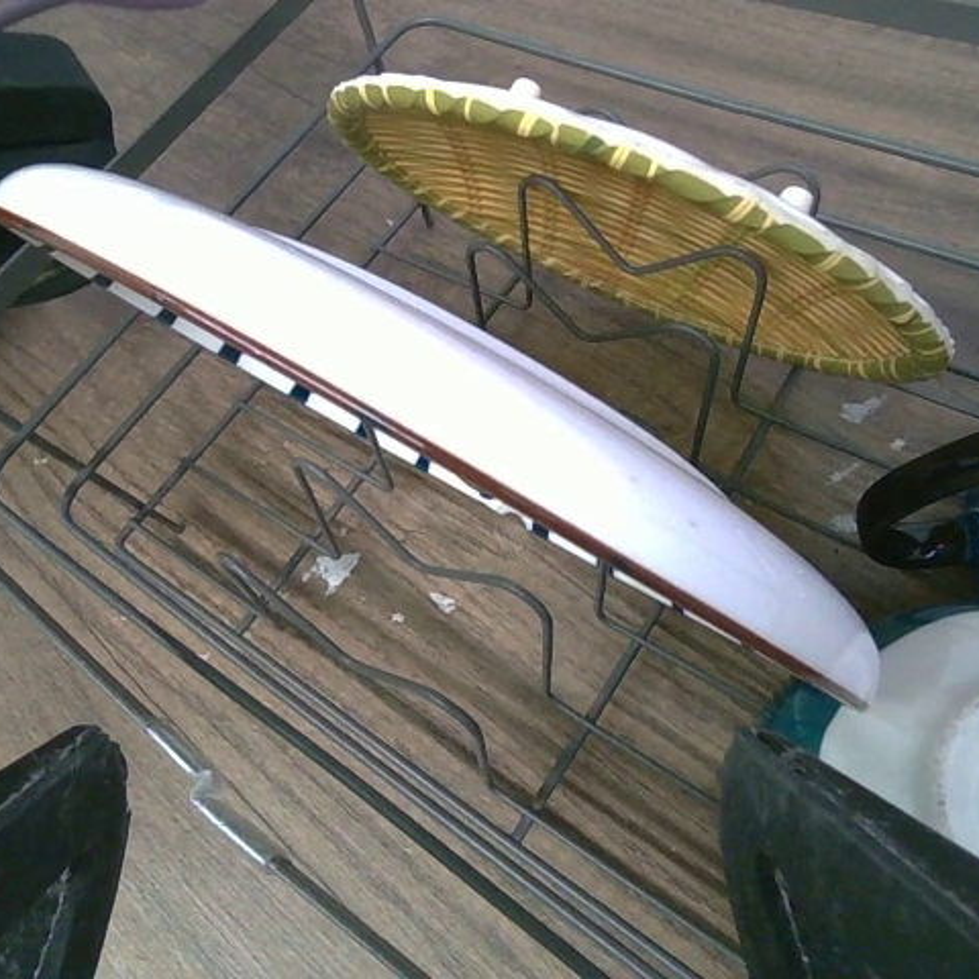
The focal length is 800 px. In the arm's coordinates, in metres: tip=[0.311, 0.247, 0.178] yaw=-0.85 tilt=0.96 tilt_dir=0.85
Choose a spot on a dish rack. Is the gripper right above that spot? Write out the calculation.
Dish rack: pixel (610, 922)
Going straight down, the gripper lands at: (525, 870)
Error right in the image ≈ 0.023 m
Error up in the image ≈ -0.013 m
Image right, in the arm's axes = (cos(yaw), sin(yaw)) = (cos(-0.85), sin(-0.85)) = (0.660, -0.751)
Image up, in the arm's axes = (-sin(yaw), cos(yaw)) = (0.751, 0.660)
Move = error right × image right + error up × image up = 0.023 × (0.660, -0.751) + (-0.013) × (0.751, 0.660) = (0.005, -0.026) m
New position = tip + move = (0.311, 0.247) + (0.005, -0.026) = (0.316, 0.221) m
Length of the move = √(0.005² + (-0.026)²) = 0.026 m
Lined up (within 0.02 m)? 0.026 ≥ 0.02, so no
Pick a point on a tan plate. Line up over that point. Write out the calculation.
Tan plate: pixel (476, 158)
Going straight down, the gripper lands at: (525, 870)
Error right in the image ≈ 0.006 m, after correcting for the viewing angle (in raw pixels, the point is left of the landing spot)
Error up in the image ≈ 0.182 m
Image right, in the arm's axes = (cos(yaw), sin(yaw)) = (cos(-0.85), sin(-0.85)) = (0.660, -0.751)
Image up, in the arm's axes = (-sin(yaw), cos(yaw)) = (0.751, 0.660)
Move = error right × image right + error up × image up = 0.006 × (0.660, -0.751) + 0.182 × (0.751, 0.660) = (0.141, 0.116) m
New position = tip + move = (0.311, 0.247) + (0.141, 0.116) = (0.452, 0.363) m
Length of the move = √(0.141² + 0.116²) = 0.183 m
Lined up already (within 0.02 m)? 0.183 ≥ 0.02, so no
